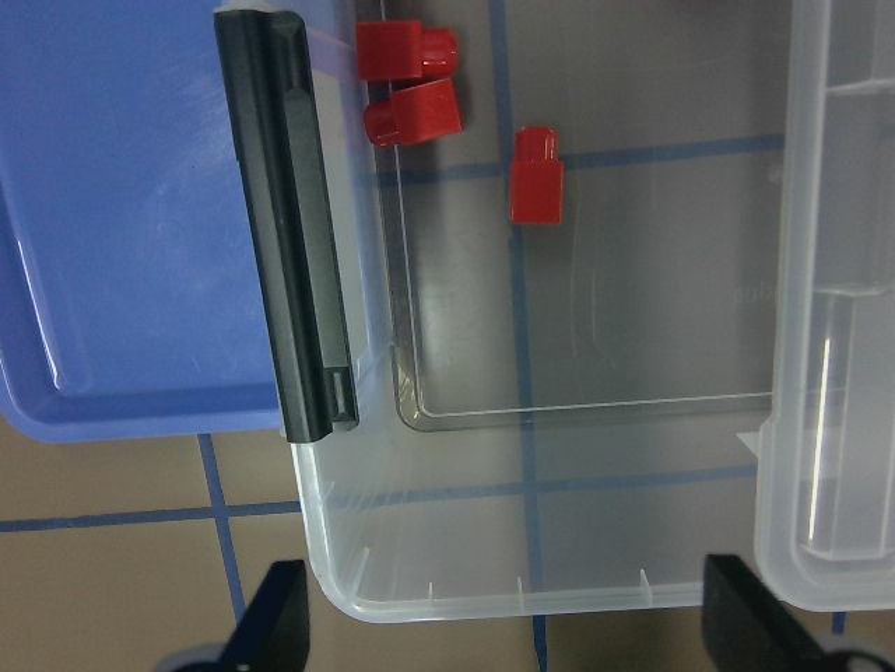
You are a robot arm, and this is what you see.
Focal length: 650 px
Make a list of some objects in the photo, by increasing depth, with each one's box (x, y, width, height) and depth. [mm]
1. black plastic bar: [215, 10, 143, 432]; 240 mm
2. red plastic block: [357, 20, 102, 61]; 363 mm
3. red plastic block: [364, 80, 99, 67]; 371 mm
4. red plastic block: [509, 126, 55, 98]; 377 mm
5. blue plastic tray: [0, 0, 280, 441]; 442 mm
6. clear plastic bin: [295, 0, 495, 622]; 460 mm

